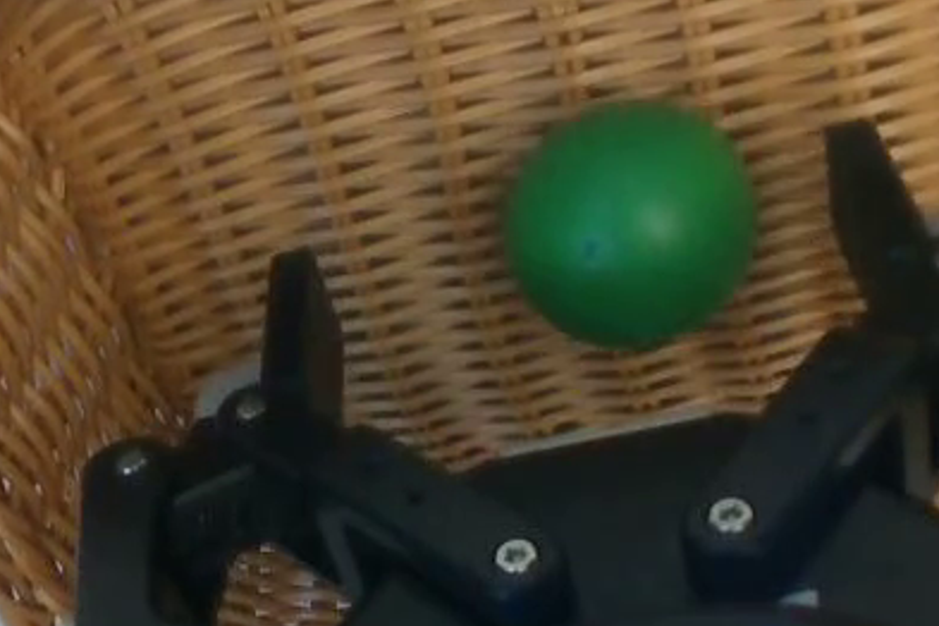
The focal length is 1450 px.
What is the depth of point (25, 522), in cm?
28.6
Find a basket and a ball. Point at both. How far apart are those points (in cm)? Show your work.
Basket: at (37, 84), depth ≈ 28.0 cm
Ball: at (631, 211), depth ≈ 25.1 cm
Gap across the image ≈ 11.3 cm
Depth gap = 28.0 − 25.1 = 2.9 cm
Total distance = √(gap across the image² + depth gap²) = √(11.3² + 2.9²) = 11.7 cm
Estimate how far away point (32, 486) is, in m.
0.289
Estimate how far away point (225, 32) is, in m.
0.271
